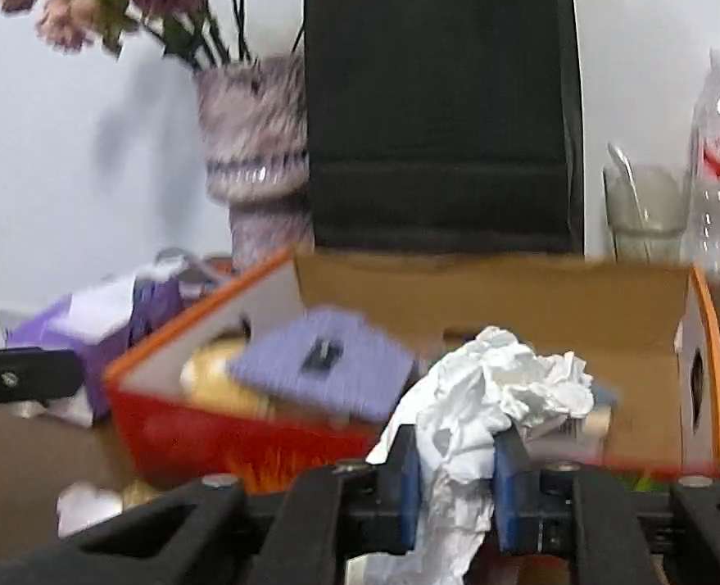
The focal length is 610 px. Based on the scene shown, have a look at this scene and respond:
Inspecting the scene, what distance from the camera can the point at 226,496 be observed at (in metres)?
0.087

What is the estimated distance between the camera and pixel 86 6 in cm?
52.9

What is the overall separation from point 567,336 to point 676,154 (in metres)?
0.252

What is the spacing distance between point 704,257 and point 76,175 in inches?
37.02

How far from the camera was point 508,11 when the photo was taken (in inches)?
18.11

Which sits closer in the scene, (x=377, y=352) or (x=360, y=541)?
(x=360, y=541)

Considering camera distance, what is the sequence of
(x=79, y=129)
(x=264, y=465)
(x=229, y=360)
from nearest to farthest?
(x=264, y=465)
(x=229, y=360)
(x=79, y=129)

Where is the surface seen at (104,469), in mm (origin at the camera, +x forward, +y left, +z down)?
(379, 178, 118)

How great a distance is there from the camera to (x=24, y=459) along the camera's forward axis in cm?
39.7

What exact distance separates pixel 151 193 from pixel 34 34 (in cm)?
40.0

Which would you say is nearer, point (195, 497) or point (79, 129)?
point (195, 497)

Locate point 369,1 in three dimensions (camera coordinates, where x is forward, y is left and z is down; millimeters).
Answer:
(524, -2, -271)

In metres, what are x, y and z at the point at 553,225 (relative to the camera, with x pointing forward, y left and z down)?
(0.505, -0.166, -0.058)

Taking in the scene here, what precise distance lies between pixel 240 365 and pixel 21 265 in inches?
39.74

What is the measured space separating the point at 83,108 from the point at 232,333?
655mm

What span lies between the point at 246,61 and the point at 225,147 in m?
0.093

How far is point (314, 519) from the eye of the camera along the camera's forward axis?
3.14 inches

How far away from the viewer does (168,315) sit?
0.499 m

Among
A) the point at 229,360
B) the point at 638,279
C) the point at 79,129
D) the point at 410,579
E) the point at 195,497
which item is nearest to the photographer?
the point at 195,497

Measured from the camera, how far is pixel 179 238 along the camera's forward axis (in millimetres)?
881

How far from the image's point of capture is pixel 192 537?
0.075 metres

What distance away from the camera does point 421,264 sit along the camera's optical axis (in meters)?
0.473

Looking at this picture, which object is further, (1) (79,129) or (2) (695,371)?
(1) (79,129)
